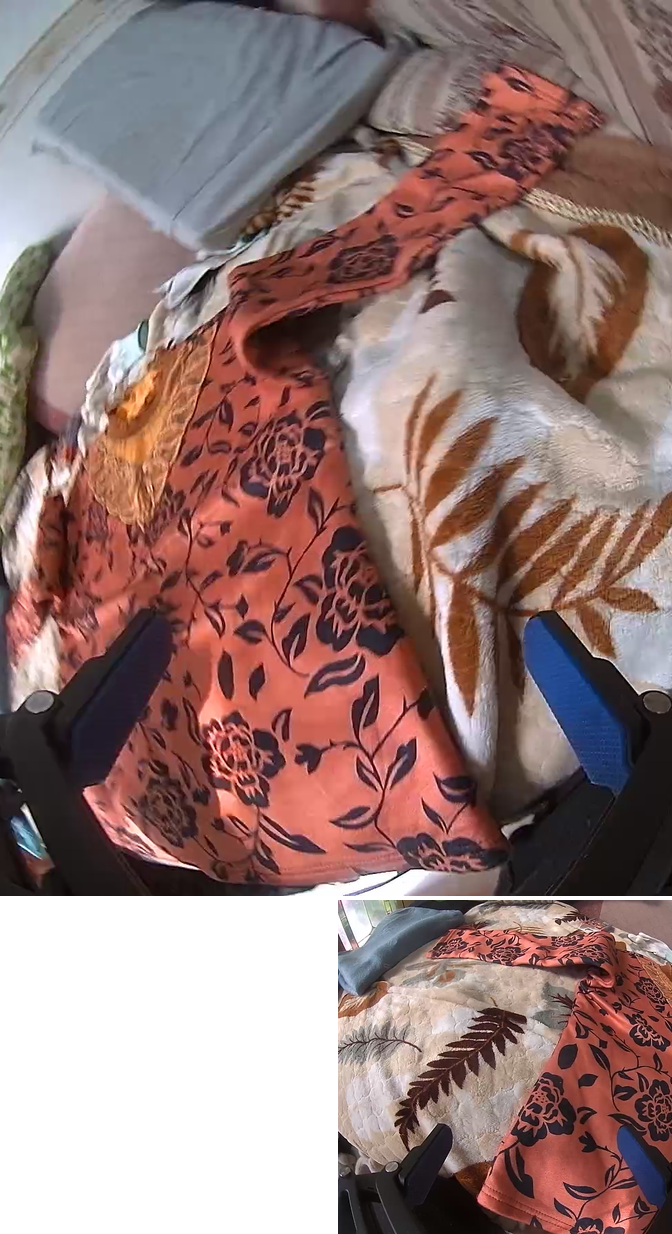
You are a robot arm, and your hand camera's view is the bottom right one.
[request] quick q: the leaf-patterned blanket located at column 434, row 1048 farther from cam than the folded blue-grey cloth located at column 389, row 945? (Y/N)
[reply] N.
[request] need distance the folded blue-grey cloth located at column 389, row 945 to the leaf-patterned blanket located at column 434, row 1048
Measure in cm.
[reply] 30.5 cm.
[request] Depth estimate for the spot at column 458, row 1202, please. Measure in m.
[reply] 0.146 m.
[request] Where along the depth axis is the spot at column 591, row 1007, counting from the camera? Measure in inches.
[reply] 9.2 in.
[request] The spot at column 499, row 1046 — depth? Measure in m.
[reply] 0.213 m.
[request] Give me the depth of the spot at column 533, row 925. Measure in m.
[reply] 0.384 m.
